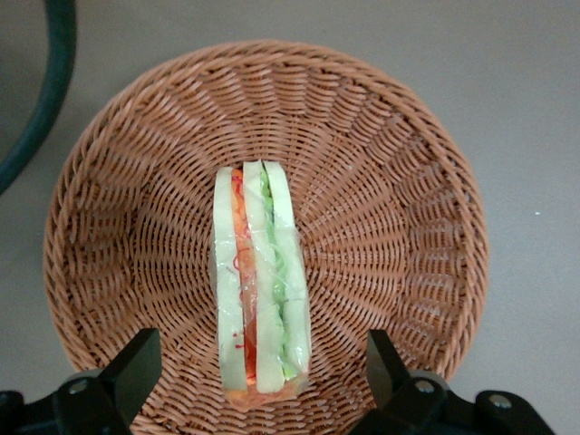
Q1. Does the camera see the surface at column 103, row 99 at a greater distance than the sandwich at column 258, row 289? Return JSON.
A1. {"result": true}

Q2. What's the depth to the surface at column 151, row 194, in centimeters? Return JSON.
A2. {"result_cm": 26.3}

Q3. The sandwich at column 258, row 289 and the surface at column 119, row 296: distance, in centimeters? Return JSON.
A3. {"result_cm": 13.3}

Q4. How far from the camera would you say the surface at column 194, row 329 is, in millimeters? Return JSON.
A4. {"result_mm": 276}

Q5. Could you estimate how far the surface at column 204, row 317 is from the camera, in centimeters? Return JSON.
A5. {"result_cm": 27.5}

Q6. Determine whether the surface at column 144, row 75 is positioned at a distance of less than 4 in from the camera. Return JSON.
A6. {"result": false}

